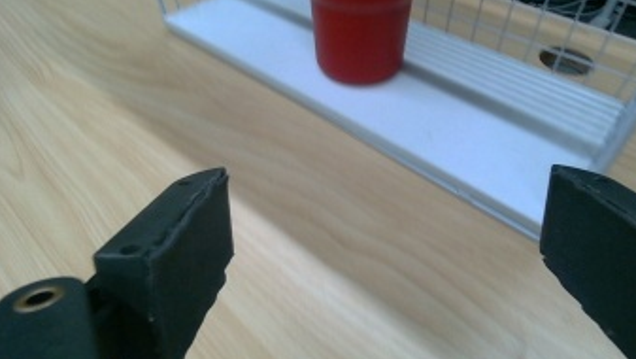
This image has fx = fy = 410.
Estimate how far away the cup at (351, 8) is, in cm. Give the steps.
Actual span ≈ 7.0 cm
Endpoints: (312, 8), (410, 8)
Span in pixels = 410 - 312 = 98 px
Distance = focal length × actual span / span in pixels = 410 × 7.0 / 98 = 29.3 cm
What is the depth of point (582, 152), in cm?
27.9
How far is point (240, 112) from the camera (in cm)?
32.6
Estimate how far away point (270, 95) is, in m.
0.342
